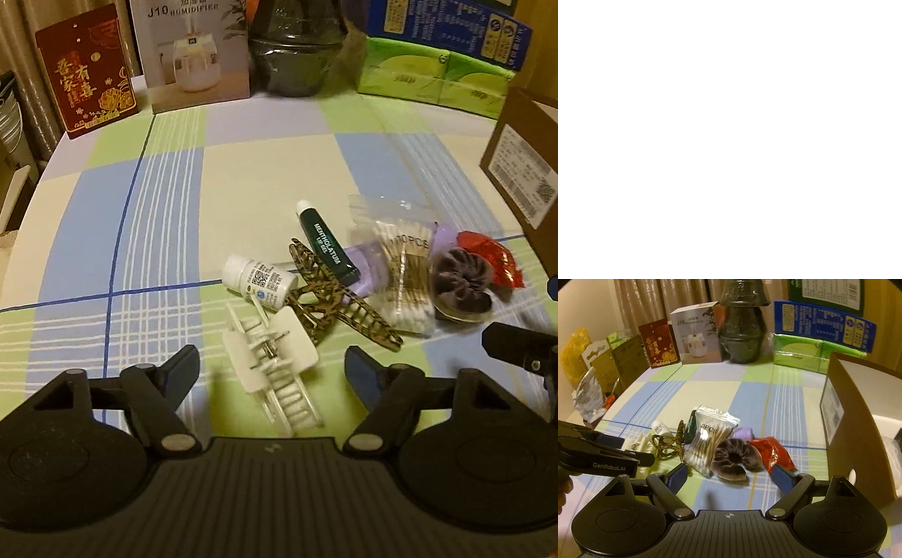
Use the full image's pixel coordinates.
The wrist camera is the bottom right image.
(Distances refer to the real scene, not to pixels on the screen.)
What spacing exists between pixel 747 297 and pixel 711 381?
0.221 m

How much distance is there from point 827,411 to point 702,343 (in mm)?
363

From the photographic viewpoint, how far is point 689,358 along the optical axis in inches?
17.51

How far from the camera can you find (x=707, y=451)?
20.7 cm

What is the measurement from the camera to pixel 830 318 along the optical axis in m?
0.252

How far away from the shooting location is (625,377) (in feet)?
2.951

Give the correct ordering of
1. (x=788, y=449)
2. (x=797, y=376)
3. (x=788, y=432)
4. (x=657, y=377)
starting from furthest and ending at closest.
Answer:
(x=657, y=377) → (x=797, y=376) → (x=788, y=432) → (x=788, y=449)

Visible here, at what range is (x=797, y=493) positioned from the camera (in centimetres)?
7.1

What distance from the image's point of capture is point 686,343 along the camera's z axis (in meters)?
0.408

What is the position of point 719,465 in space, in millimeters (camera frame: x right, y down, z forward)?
(-12, 43, 182)

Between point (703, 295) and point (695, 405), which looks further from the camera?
point (703, 295)

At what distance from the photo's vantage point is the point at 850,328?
24.2cm

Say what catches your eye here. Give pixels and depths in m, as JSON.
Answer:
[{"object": "brown scrunchie", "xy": [734, 457], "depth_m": 0.195}, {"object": "red packet", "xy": [773, 452], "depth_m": 0.189}, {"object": "cotton-swab bag", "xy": [708, 438], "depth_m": 0.212}, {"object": "checked counter", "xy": [751, 399], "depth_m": 0.308}, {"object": "box", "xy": [859, 429], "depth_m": 0.116}]

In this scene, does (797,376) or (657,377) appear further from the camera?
(657,377)

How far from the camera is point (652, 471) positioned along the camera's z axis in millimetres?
218

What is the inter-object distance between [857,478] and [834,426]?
0.097 meters

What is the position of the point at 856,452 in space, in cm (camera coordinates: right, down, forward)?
(12.0, 2.3, 11.6)

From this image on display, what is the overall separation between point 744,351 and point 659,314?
49.10 inches
